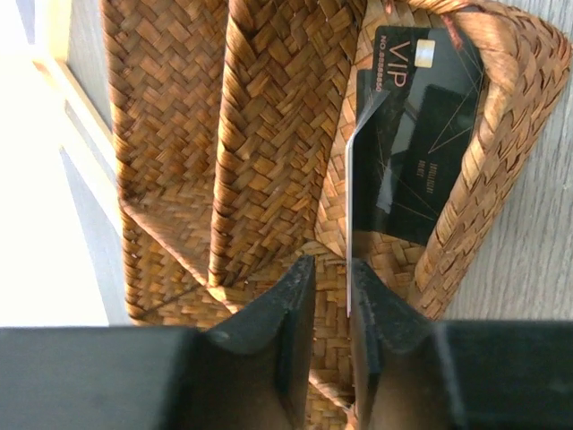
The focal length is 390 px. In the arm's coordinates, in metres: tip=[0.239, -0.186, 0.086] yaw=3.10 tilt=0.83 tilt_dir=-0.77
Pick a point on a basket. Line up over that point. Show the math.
Basket: at (262, 134)
Going straight down, the gripper lands at: (415, 217)
Error right in the picture ≈ -0.048 m
Error up in the picture ≈ 0.043 m
Picture right, in the arm's axes = (cos(yaw), sin(yaw)) = (cos(3.10), sin(3.10)) = (-0.999, 0.042)
Picture up, in the arm's axes = (-sin(yaw), cos(yaw)) = (-0.042, -0.999)
Move = error right * picture right + error up * picture up = -0.048 * (-0.999, 0.042) + 0.043 * (-0.042, -0.999) = (0.046, -0.045) m
Goal = tip + move = (0.239, -0.186) + (0.046, -0.045) = (0.285, -0.231) m
Length of the move = sqrt(0.046^2 + (-0.045)^2) = 0.064 m
Lined up before moving (within 0.02 m)? 0.064 >= 0.02, so no
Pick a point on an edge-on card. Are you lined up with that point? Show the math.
Edge-on card: at (349, 215)
Going straight down, the gripper lands at: (415, 217)
Error right in the picture ≈ -0.042 m
Error up in the picture ≈ -0.009 m
Picture right, in the arm's axes = (cos(yaw), sin(yaw)) = (cos(3.10), sin(3.10)) = (-0.999, 0.042)
Picture up, in the arm's axes = (-sin(yaw), cos(yaw)) = (-0.042, -0.999)
Move = error right * picture right + error up * picture up = -0.042 * (-0.999, 0.042) + (-0.009) * (-0.042, -0.999) = (0.042, 0.007) m
Goal = tip + move = (0.239, -0.186) + (0.042, 0.007) = (0.281, -0.179) m
Length of the move = sqrt(0.042^2 + 0.007^2) = 0.043 m
Lined up (within 0.02 m)? 0.043 >= 0.02, so no
